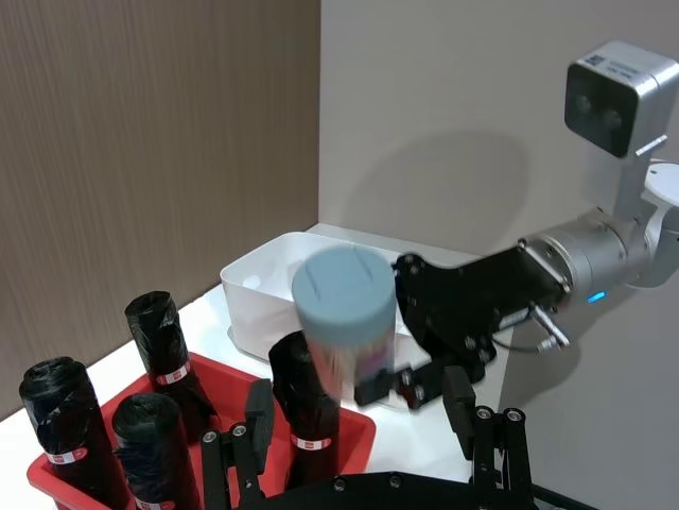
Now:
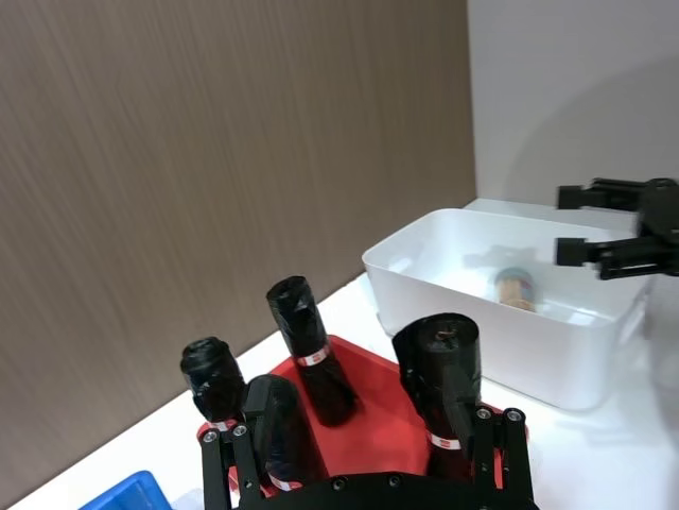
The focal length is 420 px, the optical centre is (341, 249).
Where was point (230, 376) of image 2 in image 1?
[84, 400]
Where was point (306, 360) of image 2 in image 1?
[166, 378]
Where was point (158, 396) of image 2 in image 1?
out of view
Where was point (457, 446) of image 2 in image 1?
[319, 446]
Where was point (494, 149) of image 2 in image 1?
[335, 179]
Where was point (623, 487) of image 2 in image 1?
[437, 462]
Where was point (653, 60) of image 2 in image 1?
[456, 128]
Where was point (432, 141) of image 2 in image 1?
[282, 166]
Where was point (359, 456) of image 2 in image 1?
hidden
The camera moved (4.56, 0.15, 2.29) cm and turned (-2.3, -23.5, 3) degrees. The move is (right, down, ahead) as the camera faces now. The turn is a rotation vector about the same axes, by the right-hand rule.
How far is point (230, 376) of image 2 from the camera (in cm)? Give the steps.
In image 1: (84, 400)
Lens distortion: small
Corrected for the turn = (84, 400) rotated by (2.3, 23.5, -3) degrees = (290, 369)
Parallax in x = 290 - 230 = 60 px
Pixels from centre = 290 - 341 = -51 px
Depth = (focal length * move right - pixels from centre * move ahead) / parallax = (420 * 4.56 - (-51) * 2.29) / 60 = (1915.2 - (-116.79)) / 60 = 2031.99 / 60 = 33.9 cm
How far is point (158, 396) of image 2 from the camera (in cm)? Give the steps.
In image 1: out of view, so can't triangulate
Depth: about 52.3 cm
